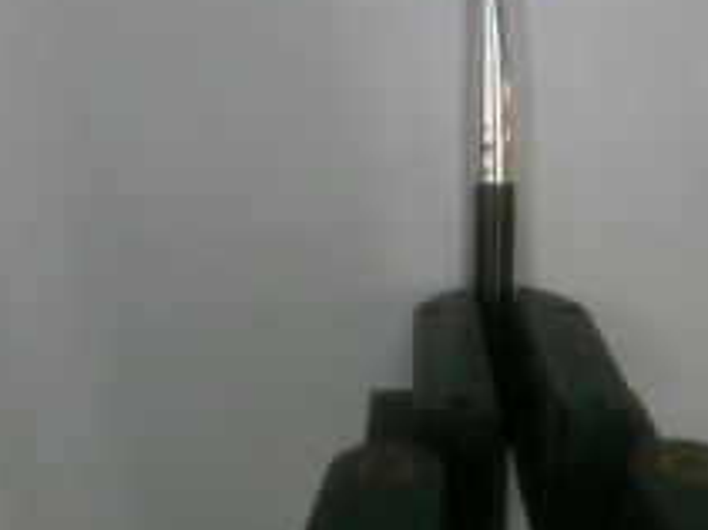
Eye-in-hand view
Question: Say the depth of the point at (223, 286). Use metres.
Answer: About 0.114 metres.

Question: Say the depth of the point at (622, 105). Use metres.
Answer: About 0.107 metres.

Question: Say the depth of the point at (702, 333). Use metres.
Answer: About 0.109 metres.

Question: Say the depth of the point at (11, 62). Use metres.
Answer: About 0.114 metres.

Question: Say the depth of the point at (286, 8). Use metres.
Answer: About 0.110 metres.

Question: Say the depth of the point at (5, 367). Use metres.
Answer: About 0.118 metres.

